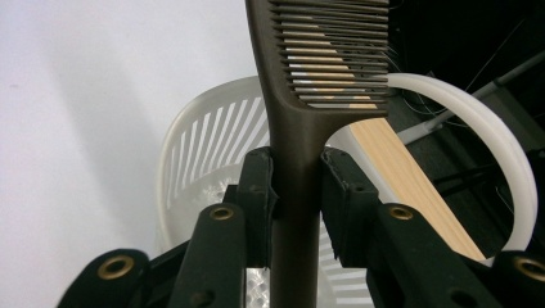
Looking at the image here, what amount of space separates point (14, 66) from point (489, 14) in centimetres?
149.2

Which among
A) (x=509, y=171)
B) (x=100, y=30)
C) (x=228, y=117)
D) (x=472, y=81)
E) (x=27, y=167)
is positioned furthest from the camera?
(x=472, y=81)

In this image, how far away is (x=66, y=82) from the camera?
0.185m

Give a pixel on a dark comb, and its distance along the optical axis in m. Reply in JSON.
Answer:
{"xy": [302, 96], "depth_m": 0.091}

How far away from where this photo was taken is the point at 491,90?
1168 mm

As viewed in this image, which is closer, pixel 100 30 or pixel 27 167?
pixel 27 167

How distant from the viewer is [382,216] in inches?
2.66

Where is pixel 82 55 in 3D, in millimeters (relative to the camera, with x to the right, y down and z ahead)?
(-135, -70, 199)

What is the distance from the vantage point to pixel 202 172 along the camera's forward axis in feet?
0.574

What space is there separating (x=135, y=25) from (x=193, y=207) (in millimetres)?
164

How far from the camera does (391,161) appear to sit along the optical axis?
0.296m

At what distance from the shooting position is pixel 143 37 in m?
0.227

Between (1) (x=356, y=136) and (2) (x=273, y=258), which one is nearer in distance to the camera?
(2) (x=273, y=258)

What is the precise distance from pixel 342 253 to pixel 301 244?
20 mm

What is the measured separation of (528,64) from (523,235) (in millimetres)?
1371

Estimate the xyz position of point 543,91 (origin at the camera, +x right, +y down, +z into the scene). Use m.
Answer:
(1.032, -0.236, 1.059)

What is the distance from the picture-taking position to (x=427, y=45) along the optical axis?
1.309 meters

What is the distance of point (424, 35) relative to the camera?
1.312 m
